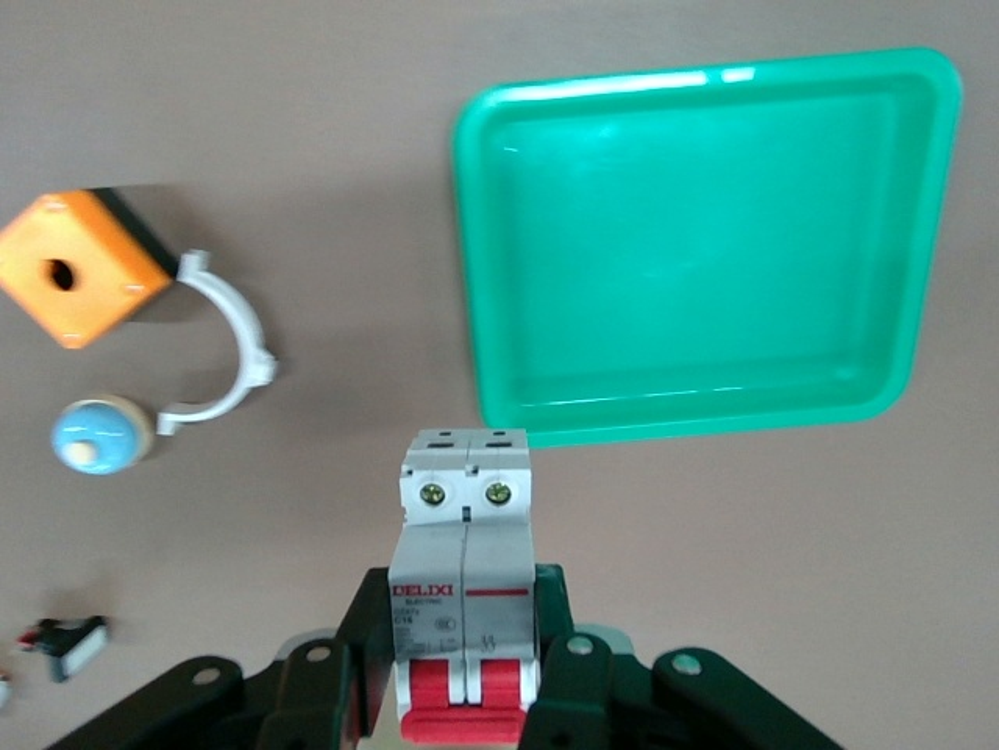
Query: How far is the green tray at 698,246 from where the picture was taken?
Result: 450 mm.
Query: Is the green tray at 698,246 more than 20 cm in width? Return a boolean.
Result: True
